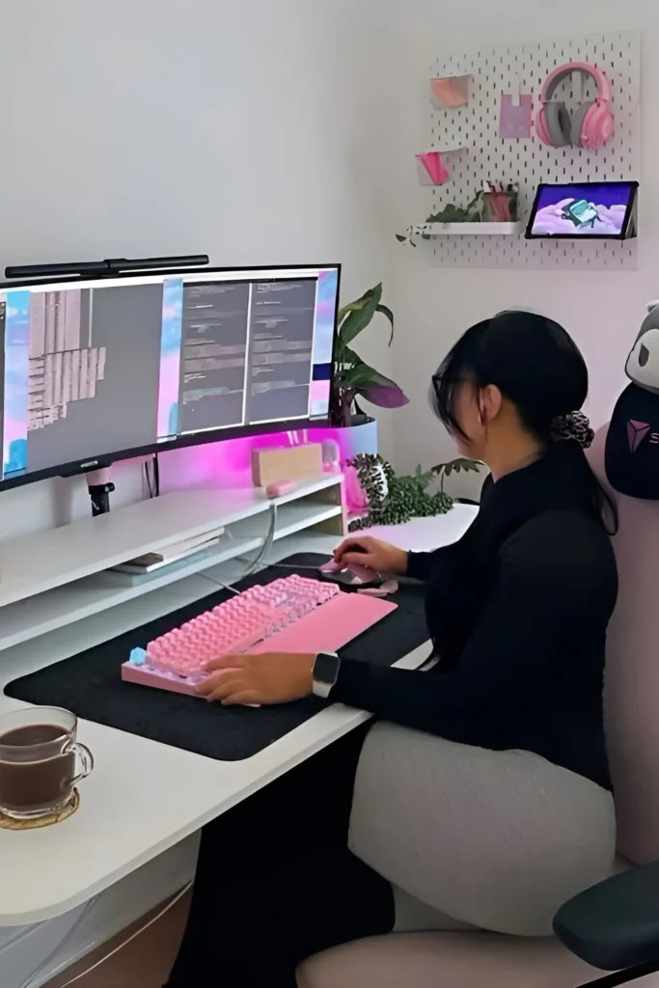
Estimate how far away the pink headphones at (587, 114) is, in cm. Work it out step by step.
Edge pixels: (574, 62), (574, 147)
Physical size ≈ 18.1 cm
Size in pixels = 147 - 62 = 85 px
Focal length ≈ 1040 px
Depth = focal length * physical size / size in pixels = 1040 * 18.1 / 85 = 221.5 cm
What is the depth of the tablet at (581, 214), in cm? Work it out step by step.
Edge pixels: (530, 211), (634, 213)
Physical size ≈ 22.4 cm
Size in pixels = sqrt((634 - 530)^2 + (213 - 211)^2) = 104 px
Depth = focal length * physical size / size in pixels = 1040 * 22.4 / 104 = 224.0 cm
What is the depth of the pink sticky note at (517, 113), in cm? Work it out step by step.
Edge pixels: (518, 94), (518, 139)
Physical size ≈ 10.1 cm
Size in pixels = 139 - 94 = 45 px
Depth = focal length * physical size / size in pixels = 1040 * 10.1 / 45 = 233.4 cm
